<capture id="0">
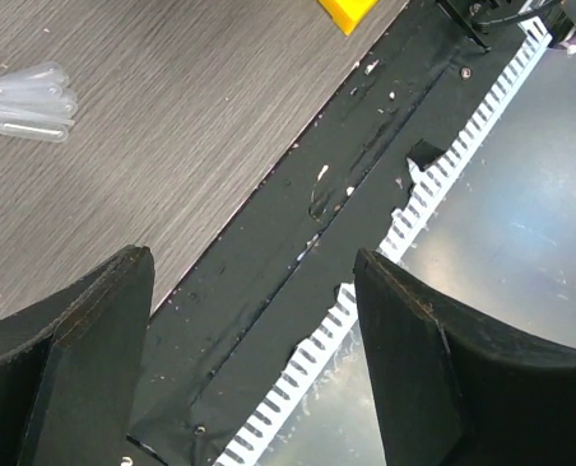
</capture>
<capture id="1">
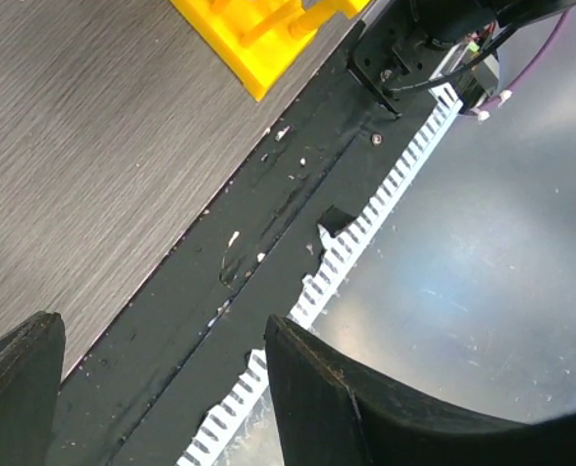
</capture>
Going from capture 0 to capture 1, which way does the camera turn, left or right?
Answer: Right.
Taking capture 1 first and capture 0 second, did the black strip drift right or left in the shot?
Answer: Right.
